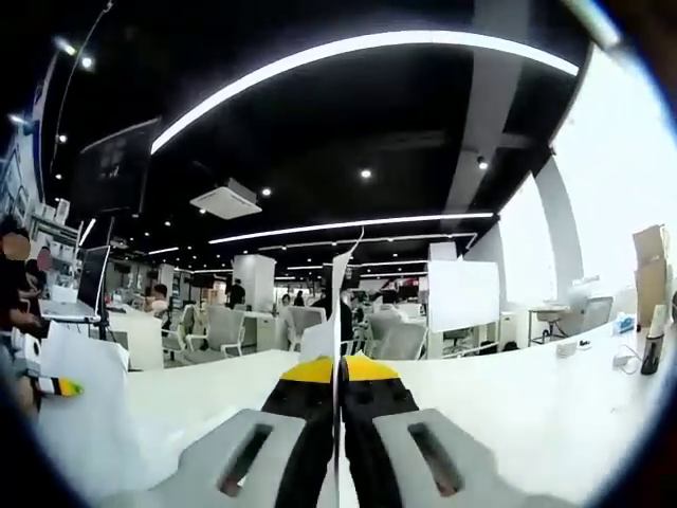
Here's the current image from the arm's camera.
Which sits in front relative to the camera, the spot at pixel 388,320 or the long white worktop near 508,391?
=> long white worktop near 508,391
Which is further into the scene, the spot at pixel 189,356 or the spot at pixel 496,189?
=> spot at pixel 496,189
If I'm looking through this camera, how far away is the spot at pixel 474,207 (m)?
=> 3.79
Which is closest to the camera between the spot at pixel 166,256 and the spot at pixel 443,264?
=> spot at pixel 443,264
